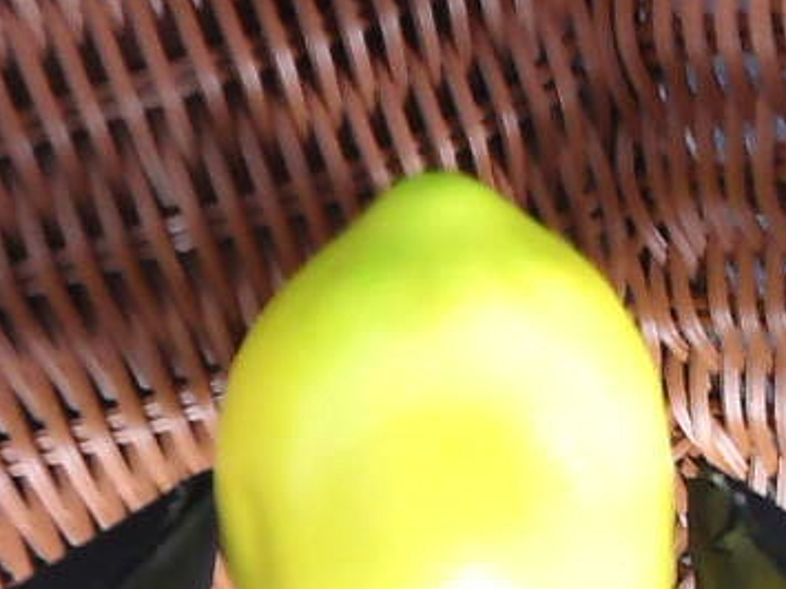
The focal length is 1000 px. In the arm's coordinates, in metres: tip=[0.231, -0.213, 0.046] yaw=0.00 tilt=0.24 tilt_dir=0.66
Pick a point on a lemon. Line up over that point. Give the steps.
Lemon: at (446, 499)
Where the gripper would land: (456, 501)
Offset right in the image ≈ -0.006 m
Offset up in the image ≈ 0.011 m
Image right, in the arm's axes = (cos(yaw), sin(yaw)) = (cos(0.00), sin(0.00)) = (1.000, 0.000)
Image up, in the arm's axes = (-sin(yaw), cos(yaw)) = (0.000, 1.000)
Move = offset right · image right + offset up · image up = -0.006 · (1.000, 0.000) + 0.011 · (0.000, 1.000) = (-0.006, 0.011) m
Target = tip + move = (0.231, -0.213) + (-0.006, 0.011) = (0.225, -0.202) m
Distance to move = √((-0.006)² + 0.011²) = 0.013 m
Lined up before moving (within 0.02 m)? 0.013 < 0.02, so yes
